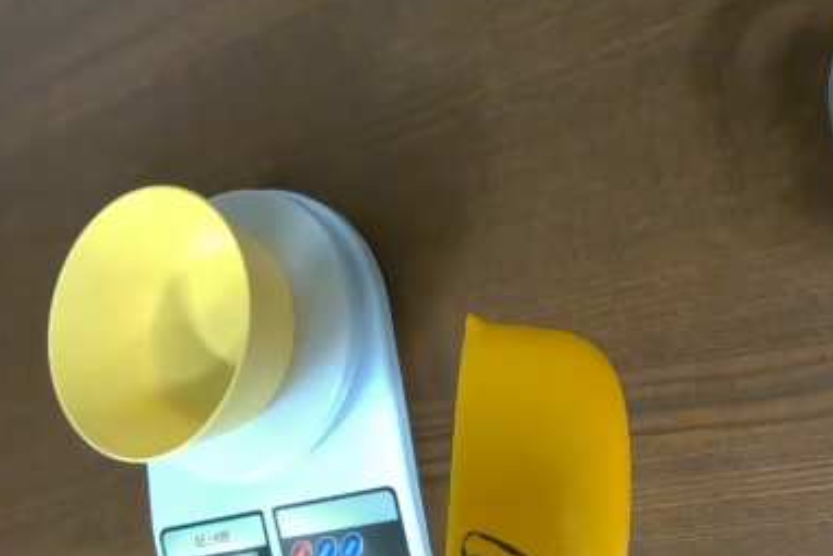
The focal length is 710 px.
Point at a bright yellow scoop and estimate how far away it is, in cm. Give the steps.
Pixel: (543, 478)
Endpoints: (450, 484), (627, 494)
Apparent size = sqrt((627 - 450)^2 + (494 - 484)^2) = 177 px
Physical size: about 2.9 cm
Depth = focal length * physical size / apparent size = 710 * 2.9 / 177 = 11.6 cm
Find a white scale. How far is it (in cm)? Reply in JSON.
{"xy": [289, 535], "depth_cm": 33.7}
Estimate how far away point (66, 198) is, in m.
0.462
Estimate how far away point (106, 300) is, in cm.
34.2
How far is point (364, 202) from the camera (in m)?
0.368
